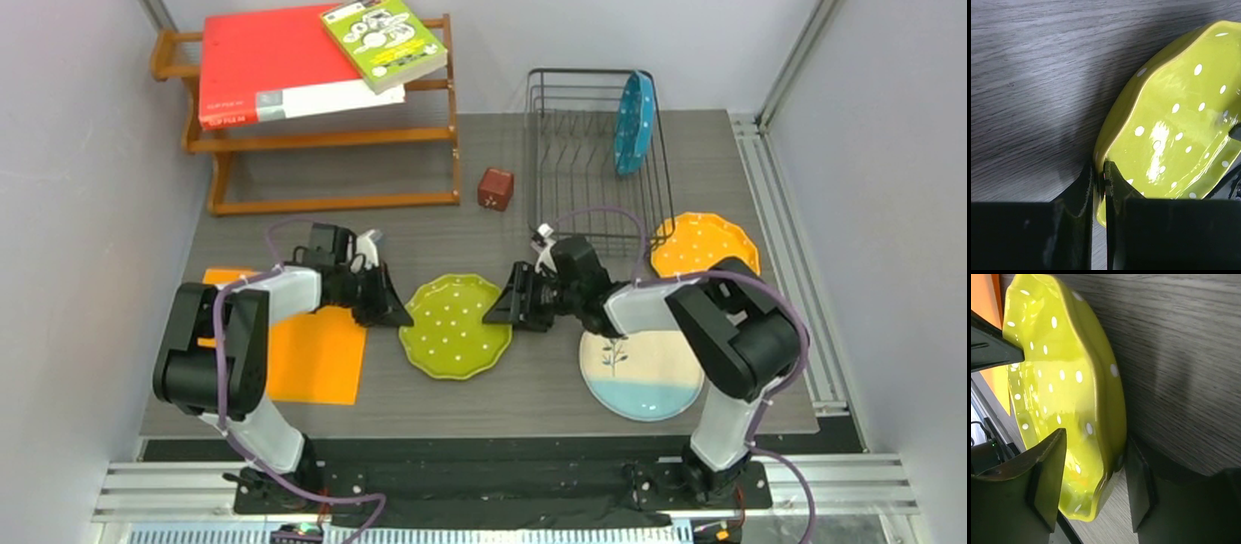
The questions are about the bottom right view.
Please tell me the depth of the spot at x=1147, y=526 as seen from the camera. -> Seen from the camera, the spot at x=1147, y=526 lies at a depth of 83 millimetres.
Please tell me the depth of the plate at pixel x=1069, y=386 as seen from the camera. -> Seen from the camera, the plate at pixel x=1069, y=386 lies at a depth of 172 millimetres.
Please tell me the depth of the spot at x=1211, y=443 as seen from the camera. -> Seen from the camera, the spot at x=1211, y=443 lies at a depth of 109 millimetres.
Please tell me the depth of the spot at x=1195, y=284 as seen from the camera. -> Seen from the camera, the spot at x=1195, y=284 lies at a depth of 96 millimetres.
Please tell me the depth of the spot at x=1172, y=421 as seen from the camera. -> Seen from the camera, the spot at x=1172, y=421 lies at a depth of 123 millimetres.
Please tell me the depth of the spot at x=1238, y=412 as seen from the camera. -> Seen from the camera, the spot at x=1238, y=412 lies at a depth of 96 millimetres.
